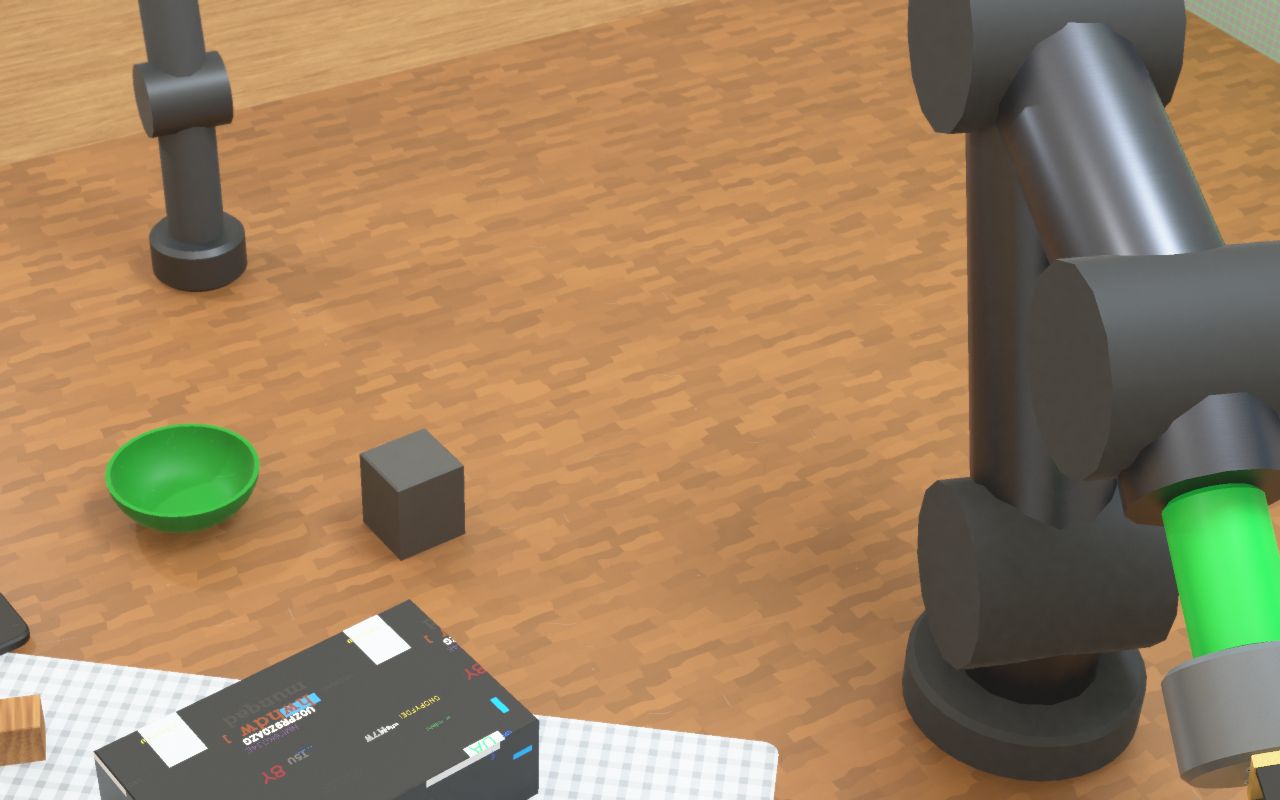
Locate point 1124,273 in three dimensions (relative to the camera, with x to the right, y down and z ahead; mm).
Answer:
(223, -58, 1002)

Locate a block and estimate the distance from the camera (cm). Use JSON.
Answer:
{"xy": [412, 493], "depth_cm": 133.9}

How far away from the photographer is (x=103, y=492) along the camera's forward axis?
1410 mm

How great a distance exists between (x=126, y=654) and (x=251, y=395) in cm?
26.5

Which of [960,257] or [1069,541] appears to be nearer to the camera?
[1069,541]

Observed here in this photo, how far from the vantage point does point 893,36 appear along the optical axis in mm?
1977

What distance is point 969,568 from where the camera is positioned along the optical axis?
1.172 m

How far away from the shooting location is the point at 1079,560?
1.170m

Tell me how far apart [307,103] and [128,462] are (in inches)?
20.79

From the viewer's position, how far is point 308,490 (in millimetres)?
1419

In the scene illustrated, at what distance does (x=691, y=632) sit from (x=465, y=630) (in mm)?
137

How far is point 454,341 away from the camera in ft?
5.125

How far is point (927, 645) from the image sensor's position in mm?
1267

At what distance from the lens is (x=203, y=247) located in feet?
5.206

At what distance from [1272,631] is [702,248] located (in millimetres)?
776

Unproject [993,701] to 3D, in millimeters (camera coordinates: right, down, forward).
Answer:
(200, 170, 1231)

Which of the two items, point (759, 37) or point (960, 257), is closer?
point (960, 257)

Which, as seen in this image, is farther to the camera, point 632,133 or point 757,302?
point 632,133
